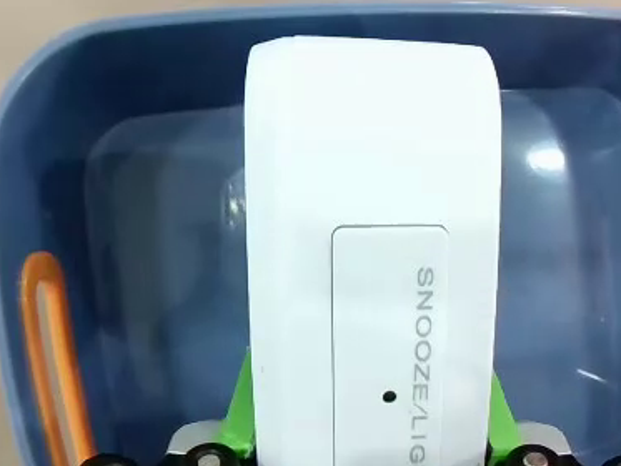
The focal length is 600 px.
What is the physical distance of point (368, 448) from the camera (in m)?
0.10

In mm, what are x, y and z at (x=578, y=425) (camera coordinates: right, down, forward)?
(130, 95, 265)

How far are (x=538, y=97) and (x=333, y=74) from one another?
7.72 inches

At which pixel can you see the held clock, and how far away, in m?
(377, 153), 0.098 m

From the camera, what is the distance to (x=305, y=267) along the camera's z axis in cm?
10.0

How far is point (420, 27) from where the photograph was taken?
17.2cm

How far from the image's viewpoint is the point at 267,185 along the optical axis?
9.9cm

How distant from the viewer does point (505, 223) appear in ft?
0.85

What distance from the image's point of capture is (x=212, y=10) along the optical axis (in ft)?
0.50

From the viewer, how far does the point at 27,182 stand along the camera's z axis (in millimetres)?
167

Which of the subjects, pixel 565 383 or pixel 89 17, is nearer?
pixel 89 17

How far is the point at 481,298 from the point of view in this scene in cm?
10.1

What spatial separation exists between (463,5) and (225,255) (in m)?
0.13

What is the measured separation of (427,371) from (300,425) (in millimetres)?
25

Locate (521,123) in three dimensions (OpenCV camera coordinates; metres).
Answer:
(0.096, -0.050, 0.260)

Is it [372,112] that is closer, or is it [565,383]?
[372,112]

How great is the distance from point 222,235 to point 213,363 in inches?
2.06

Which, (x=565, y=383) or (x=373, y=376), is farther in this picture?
(x=565, y=383)
